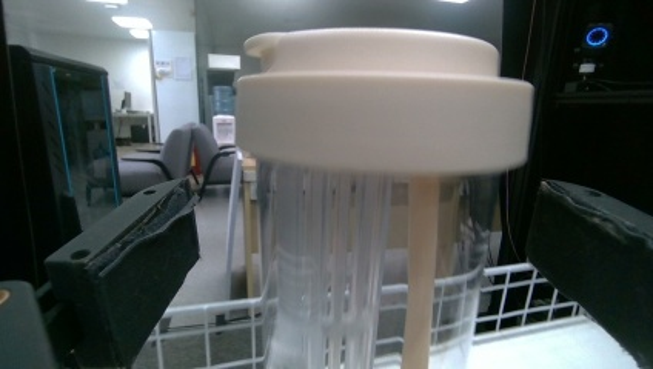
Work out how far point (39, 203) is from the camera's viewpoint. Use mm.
Roughly 966mm.
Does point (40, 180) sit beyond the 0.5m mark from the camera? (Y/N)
Y.
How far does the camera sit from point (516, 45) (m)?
Looks like 1.22m.
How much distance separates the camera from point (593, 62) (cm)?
About 115cm from the camera.
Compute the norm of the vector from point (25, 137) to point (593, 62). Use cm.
Best guess: 179cm.
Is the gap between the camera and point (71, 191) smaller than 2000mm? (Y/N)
Y.
